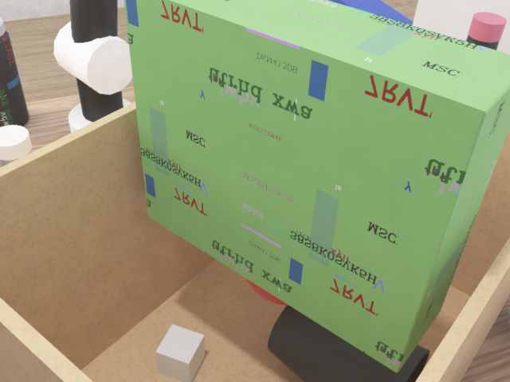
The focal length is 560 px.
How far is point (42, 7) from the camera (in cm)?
295.6
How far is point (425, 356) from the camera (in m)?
0.43
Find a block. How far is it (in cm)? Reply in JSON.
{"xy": [180, 353], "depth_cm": 45.1}
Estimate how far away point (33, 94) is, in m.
2.36
